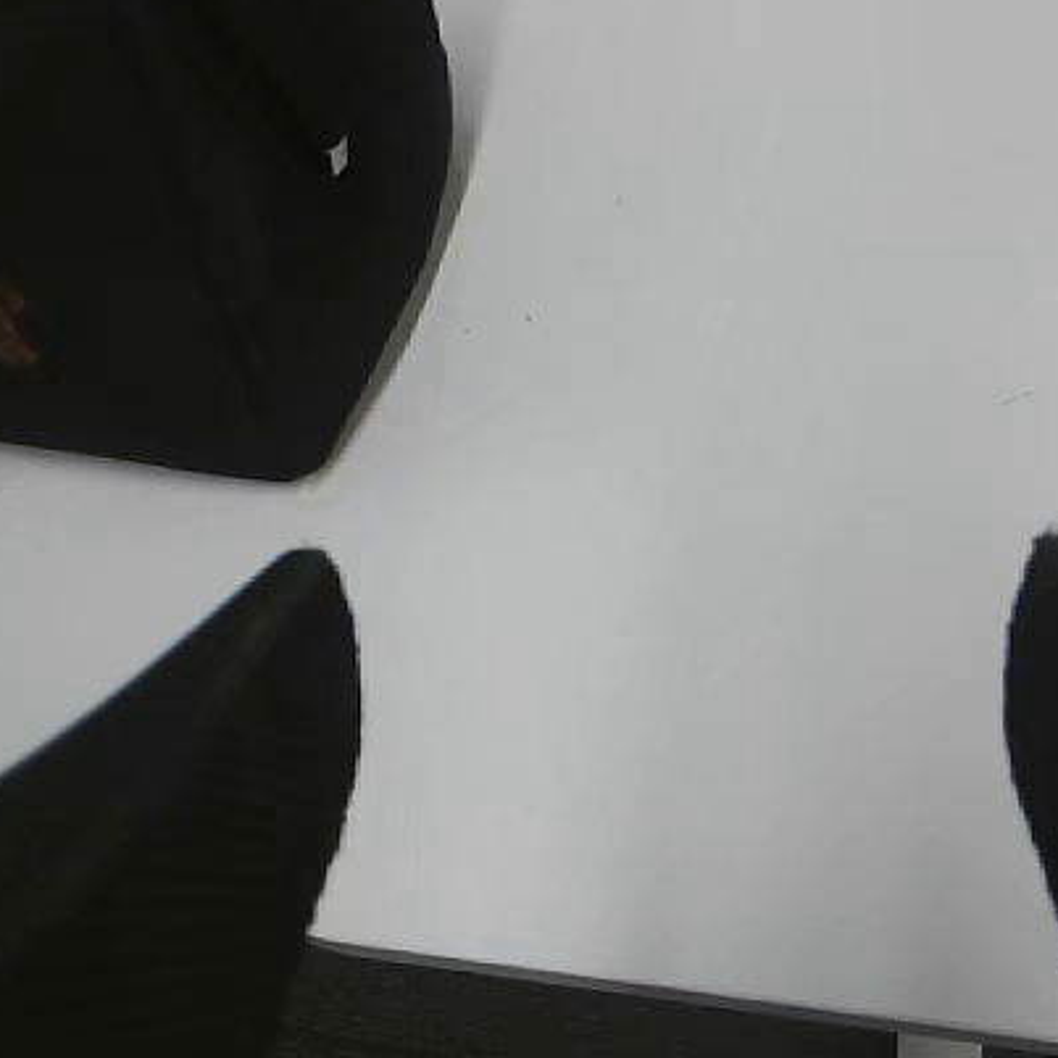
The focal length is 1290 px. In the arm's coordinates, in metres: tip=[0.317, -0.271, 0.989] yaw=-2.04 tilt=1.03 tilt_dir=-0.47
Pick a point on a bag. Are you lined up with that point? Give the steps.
Bag: at (167, 51)
Spot straight below the gripper: (682, 1022)
Error right in the image ≈ -0.109 m
Error up in the image ≈ 0.173 m
Image right, in the arm's axes = (cos(yaw), sin(yaw)) = (cos(-2.04), sin(-2.04)) = (-0.452, -0.892)
Image up, in the arm's axes = (-sin(yaw), cos(yaw)) = (0.892, -0.452)
Move = error right × image right + error up × image up = -0.109 × (-0.452, -0.892) + 0.173 × (0.892, -0.452) = (0.204, 0.019) m
Target = tip + move = (0.317, -0.271) + (0.204, 0.019) = (0.521, -0.252) m
Distance to move = √(0.204² + 0.019²) = 0.205 m
Lined up (within 0.02 m)? 0.205 ≥ 0.02, so no
